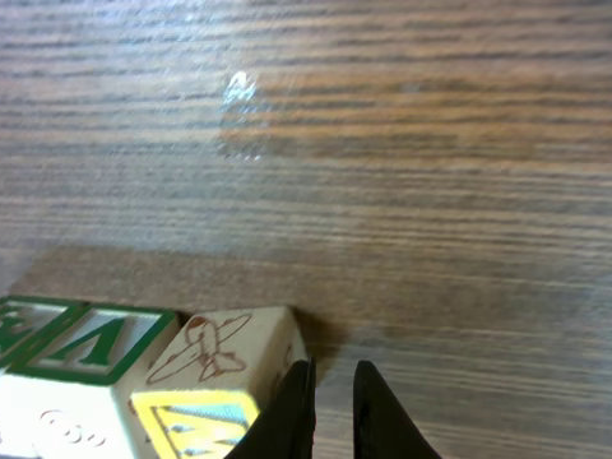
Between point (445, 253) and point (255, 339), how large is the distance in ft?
0.158

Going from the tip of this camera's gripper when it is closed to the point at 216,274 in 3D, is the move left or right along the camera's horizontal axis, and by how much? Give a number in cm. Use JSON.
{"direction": "left", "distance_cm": 2.9}

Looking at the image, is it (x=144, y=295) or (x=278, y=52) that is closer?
(x=278, y=52)

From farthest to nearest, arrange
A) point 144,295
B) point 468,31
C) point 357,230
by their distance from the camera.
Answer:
point 144,295, point 357,230, point 468,31

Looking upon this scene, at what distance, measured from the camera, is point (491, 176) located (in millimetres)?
82

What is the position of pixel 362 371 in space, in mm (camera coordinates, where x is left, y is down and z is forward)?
(-12, 29, 84)

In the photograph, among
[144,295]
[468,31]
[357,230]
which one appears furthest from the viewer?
[144,295]

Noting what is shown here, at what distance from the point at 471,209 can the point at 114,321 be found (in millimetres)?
96

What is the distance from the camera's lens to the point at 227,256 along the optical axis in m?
0.106

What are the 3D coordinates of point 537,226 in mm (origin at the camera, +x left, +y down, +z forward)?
(-49, -1, 83)

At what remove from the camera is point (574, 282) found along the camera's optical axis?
8.6cm

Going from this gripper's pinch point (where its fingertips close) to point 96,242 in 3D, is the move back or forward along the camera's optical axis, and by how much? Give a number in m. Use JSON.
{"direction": "forward", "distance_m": 0.020}

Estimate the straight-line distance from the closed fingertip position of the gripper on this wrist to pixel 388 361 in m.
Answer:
0.020

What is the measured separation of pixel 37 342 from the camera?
0.110m

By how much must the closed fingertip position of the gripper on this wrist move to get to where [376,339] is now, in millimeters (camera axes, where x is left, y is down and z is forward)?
(-12, -6, 11)

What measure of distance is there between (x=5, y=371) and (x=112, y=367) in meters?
0.025

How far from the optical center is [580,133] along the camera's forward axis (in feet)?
0.244

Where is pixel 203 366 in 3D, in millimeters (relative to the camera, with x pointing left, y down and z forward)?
(23, 31, 95)

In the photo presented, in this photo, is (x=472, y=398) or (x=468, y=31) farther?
(x=472, y=398)

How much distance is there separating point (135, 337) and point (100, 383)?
1.5 centimetres

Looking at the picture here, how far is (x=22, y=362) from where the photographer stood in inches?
4.07

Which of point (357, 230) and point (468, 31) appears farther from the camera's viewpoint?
point (357, 230)

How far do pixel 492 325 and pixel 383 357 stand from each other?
29mm

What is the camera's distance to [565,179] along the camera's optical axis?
78mm

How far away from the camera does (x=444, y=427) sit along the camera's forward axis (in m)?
0.112

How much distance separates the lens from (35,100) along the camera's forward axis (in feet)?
0.331
